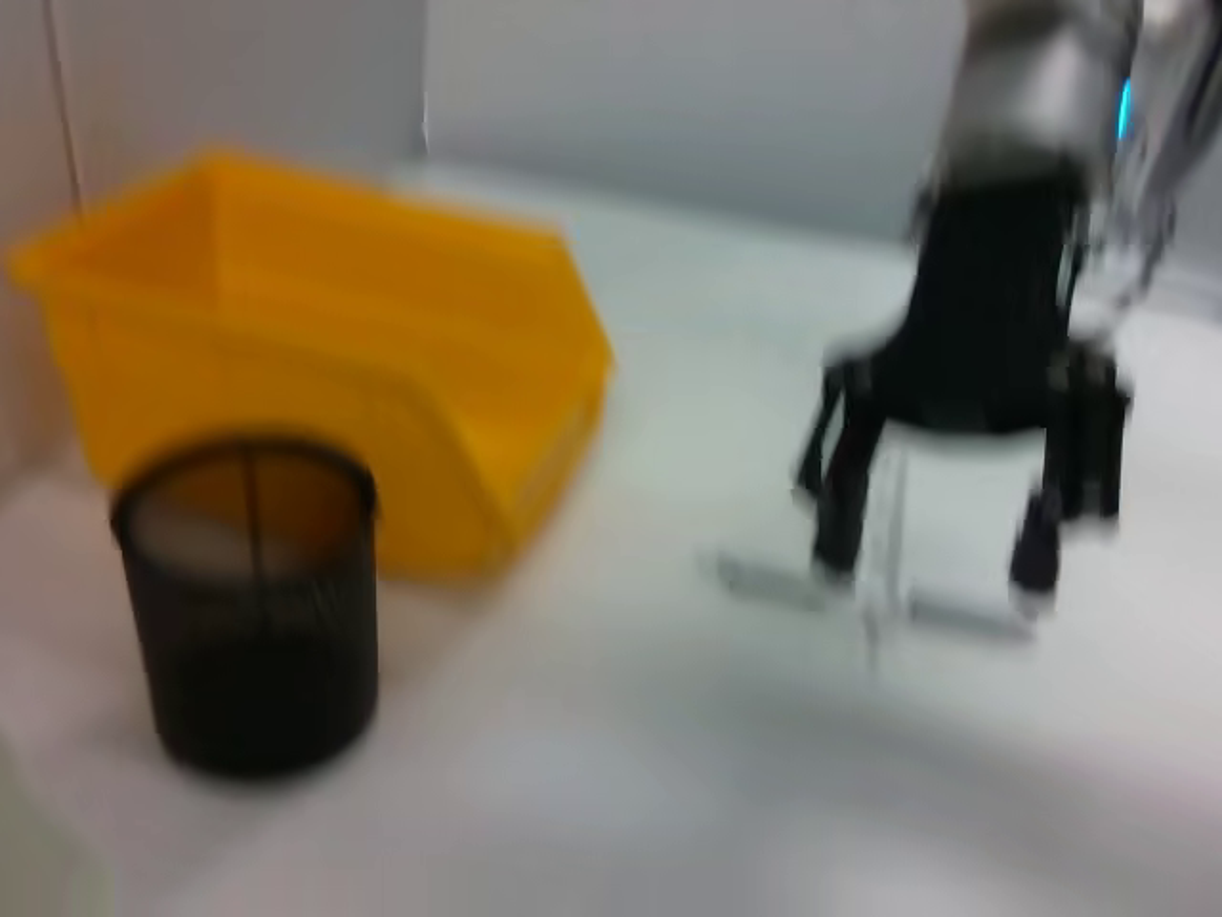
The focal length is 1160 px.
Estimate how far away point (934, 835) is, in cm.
41.9
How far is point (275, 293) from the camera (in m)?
0.588
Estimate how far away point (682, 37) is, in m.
0.870
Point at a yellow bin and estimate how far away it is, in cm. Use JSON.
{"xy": [252, 295], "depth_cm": 59.1}
